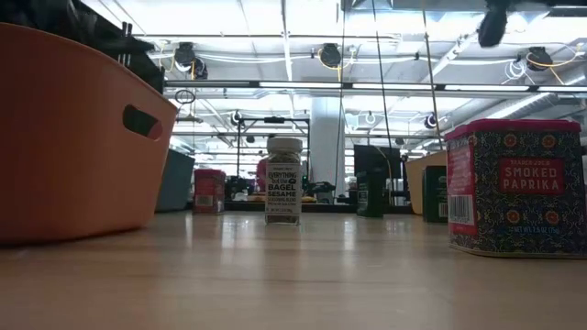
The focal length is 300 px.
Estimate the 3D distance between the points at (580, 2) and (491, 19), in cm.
10.3
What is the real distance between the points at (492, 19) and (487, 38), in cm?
3.2
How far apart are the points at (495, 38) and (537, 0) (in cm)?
6.4
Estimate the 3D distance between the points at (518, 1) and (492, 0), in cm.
3.2
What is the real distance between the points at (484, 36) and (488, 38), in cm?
0.7
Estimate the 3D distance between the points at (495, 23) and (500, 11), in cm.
1.7
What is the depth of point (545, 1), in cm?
42.1
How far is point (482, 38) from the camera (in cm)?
47.6
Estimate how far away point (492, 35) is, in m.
0.467
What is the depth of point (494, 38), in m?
0.470
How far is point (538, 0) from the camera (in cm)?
42.2
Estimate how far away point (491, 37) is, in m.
0.469
